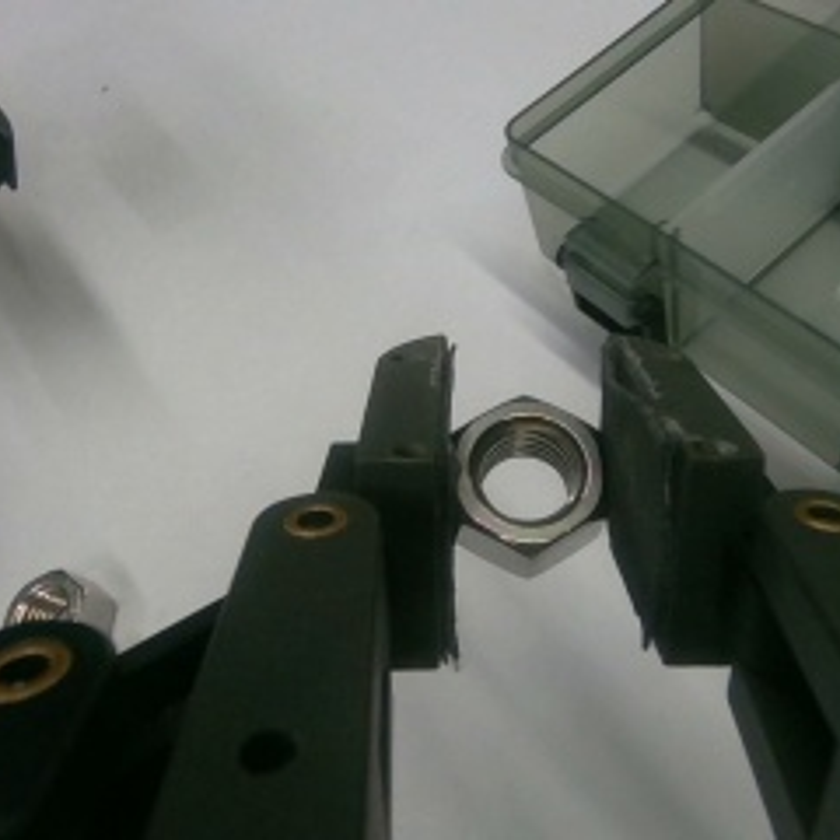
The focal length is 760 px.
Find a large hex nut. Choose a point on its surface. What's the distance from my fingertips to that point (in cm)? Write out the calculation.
Where the fingertips would meet: pixel (531, 463), depth ≈ 11.2 cm
Large hex nut: pixel (526, 428), depth ≈ 10.1 cm
Forward = object depth − fingertip depth = 10.1 − 11.2 = -1.1 cm
Right of the fingertips ≈ -0.2 cm
Down from the fingertips ≈ -0.5 cm
Distance = √(forward² + right² + down²) = √((-1.1)² + (-0.2)² + (-0.5)²) = 1.2 cm
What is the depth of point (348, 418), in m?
0.196
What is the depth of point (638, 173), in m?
0.208
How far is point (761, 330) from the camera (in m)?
0.137
